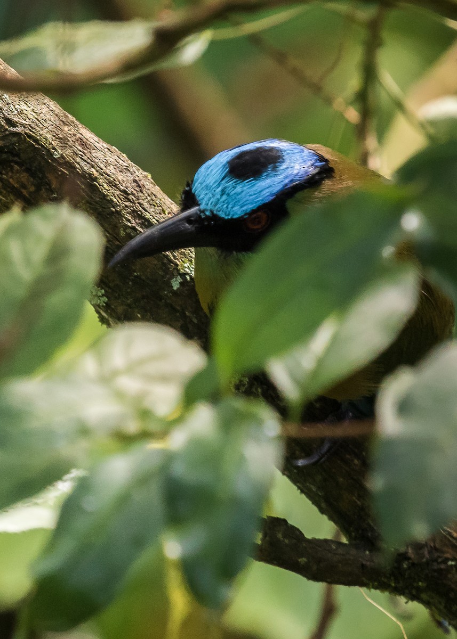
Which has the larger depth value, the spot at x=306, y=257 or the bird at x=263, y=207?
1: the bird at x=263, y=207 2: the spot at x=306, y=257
1
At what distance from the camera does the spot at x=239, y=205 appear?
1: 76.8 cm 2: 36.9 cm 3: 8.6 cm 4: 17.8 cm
2
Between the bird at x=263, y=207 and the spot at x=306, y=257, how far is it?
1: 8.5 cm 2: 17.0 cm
2
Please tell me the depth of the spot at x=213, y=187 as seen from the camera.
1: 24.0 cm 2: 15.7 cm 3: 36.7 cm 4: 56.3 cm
3
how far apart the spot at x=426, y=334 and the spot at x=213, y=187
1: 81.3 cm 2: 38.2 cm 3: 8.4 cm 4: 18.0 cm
3
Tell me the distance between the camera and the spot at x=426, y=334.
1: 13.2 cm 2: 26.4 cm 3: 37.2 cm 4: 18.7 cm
3
